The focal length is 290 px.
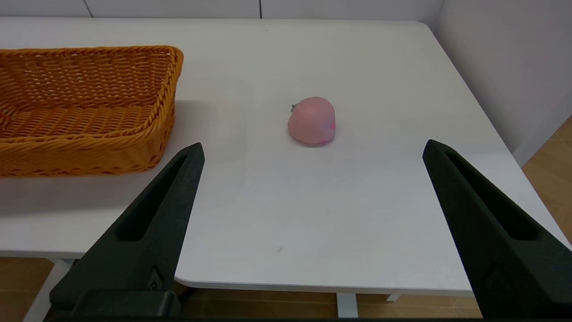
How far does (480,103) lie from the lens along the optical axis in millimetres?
473

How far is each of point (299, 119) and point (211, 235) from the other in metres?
0.168

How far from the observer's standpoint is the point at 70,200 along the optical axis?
320 mm

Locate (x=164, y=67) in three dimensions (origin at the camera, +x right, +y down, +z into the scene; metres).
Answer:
(-0.170, -0.130, 0.398)

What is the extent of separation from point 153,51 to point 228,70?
0.133 metres

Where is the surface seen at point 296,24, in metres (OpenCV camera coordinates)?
(0.021, -0.292, 0.613)

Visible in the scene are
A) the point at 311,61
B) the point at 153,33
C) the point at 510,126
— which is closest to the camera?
the point at 510,126

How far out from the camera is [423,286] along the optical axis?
245 mm

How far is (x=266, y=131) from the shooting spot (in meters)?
0.384

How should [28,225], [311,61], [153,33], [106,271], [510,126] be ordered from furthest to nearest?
[153,33]
[311,61]
[510,126]
[28,225]
[106,271]

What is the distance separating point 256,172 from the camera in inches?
13.21

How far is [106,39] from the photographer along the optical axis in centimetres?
60.0

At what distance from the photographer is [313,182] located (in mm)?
324

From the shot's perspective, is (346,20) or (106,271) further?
(346,20)

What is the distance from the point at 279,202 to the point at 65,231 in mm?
221

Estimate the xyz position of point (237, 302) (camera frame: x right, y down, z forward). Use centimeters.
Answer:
(-14.1, 40.1, 81.7)

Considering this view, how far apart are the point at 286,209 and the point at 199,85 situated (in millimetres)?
276

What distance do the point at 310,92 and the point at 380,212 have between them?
221mm

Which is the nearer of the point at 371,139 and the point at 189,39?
the point at 371,139

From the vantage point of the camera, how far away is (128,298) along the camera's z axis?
0.198ft

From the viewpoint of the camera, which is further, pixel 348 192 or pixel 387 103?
pixel 387 103

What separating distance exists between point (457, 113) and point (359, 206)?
218 millimetres

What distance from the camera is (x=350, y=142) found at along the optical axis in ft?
1.195
